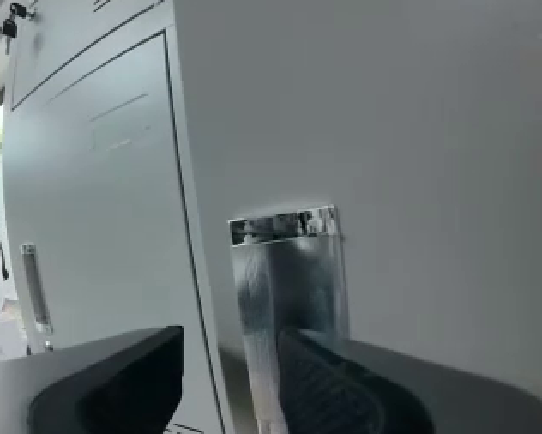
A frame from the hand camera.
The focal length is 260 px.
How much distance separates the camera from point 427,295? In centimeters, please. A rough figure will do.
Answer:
The camera is 13 centimeters from point 427,295.
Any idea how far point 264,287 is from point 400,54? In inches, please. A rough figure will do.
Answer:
About 6 inches.
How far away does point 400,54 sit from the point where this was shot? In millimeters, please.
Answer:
Looks like 122 millimeters.
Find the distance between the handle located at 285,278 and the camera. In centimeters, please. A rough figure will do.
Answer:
Close to 15 centimeters.
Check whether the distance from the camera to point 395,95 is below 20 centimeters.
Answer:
yes
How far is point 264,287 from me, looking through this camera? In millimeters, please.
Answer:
The camera is 150 millimeters from point 264,287.
